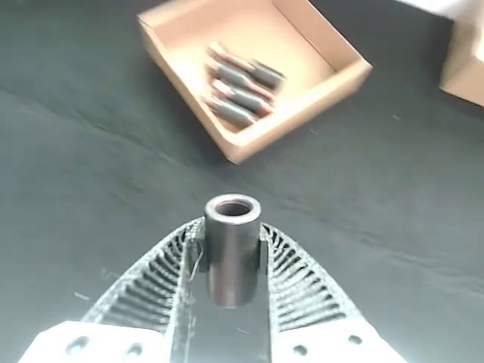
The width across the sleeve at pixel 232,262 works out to 2.0 cm.
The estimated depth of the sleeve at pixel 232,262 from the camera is 12.1 cm.
